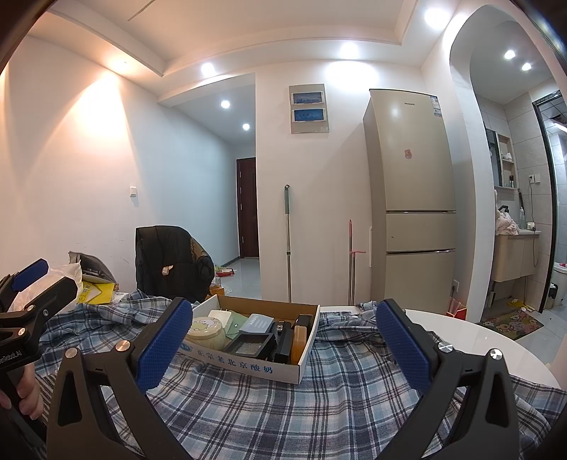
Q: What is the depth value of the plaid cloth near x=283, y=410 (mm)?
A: 200 mm
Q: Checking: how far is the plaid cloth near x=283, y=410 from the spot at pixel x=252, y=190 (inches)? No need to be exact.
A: 179 in
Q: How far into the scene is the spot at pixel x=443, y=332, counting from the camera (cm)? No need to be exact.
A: 31 cm
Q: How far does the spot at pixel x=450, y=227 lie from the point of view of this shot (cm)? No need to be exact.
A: 110 cm
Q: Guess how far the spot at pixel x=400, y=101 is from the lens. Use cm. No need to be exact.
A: 107 cm
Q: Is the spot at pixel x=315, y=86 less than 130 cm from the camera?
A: Nope
